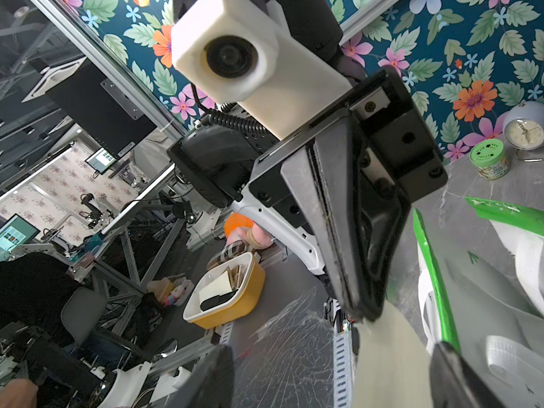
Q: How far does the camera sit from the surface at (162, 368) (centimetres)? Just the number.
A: 103.6
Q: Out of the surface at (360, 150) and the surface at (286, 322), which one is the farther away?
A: surface at (286, 322)
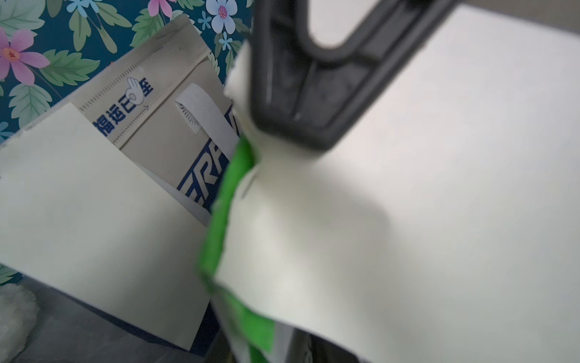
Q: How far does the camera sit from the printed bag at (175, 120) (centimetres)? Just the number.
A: 20.1
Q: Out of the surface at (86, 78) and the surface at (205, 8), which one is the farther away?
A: surface at (205, 8)
